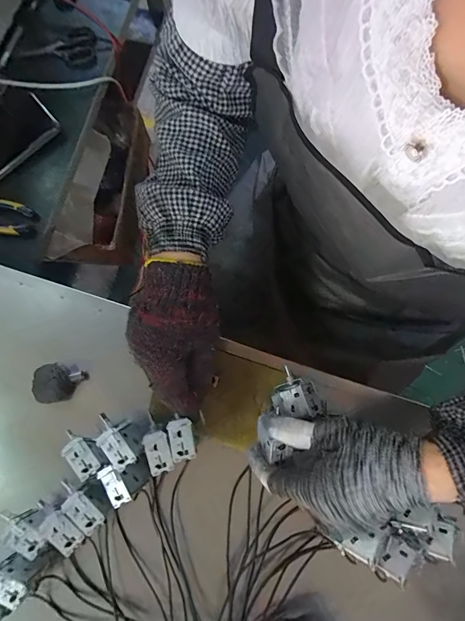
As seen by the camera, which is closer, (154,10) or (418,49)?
(418,49)

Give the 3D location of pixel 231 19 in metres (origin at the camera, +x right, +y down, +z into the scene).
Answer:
(0.000, -0.206, 0.248)

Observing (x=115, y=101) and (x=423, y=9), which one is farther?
(x=115, y=101)

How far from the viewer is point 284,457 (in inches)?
12.87

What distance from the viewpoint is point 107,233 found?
0.651 metres

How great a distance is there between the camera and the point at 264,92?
255 mm

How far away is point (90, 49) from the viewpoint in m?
0.540

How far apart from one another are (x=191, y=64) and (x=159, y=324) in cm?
22.2

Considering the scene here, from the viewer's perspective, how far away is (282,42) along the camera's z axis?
202mm

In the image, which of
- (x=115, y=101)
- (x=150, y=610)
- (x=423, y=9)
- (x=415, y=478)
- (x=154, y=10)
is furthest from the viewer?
(x=154, y=10)

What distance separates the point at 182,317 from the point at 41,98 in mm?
465

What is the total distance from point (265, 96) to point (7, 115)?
1.573ft

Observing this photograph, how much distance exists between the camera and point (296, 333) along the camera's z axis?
48.8 centimetres

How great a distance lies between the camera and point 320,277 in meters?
0.444

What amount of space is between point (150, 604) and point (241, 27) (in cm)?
53.3

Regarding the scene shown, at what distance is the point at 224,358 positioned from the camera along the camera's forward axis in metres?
0.402

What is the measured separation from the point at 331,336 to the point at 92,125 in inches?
19.56

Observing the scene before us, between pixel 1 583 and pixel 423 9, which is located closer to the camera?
pixel 423 9

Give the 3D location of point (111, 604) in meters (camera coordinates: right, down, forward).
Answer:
(-0.127, 0.309, 0.368)

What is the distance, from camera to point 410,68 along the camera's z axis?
19.1 centimetres

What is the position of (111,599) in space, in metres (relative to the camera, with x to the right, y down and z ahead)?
(-0.127, 0.303, 0.368)

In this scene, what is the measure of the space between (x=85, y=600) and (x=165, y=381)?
26.7 cm

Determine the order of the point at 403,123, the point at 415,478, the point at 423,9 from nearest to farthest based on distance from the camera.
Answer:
the point at 423,9 → the point at 403,123 → the point at 415,478
